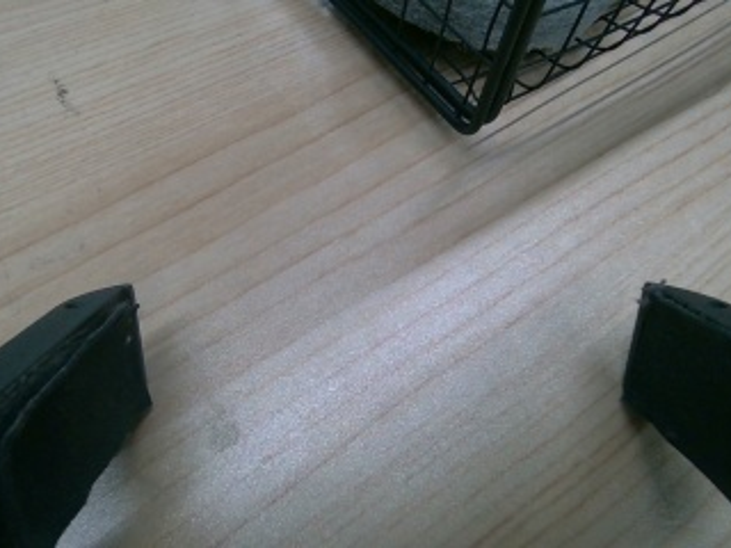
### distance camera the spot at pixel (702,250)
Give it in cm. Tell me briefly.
11.8 centimetres from the camera.

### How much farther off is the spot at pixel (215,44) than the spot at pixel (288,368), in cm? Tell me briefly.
Depth difference is 4.2 centimetres.

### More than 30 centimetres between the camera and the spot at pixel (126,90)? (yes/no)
no

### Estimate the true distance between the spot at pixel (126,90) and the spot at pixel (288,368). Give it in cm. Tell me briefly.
9.2 centimetres

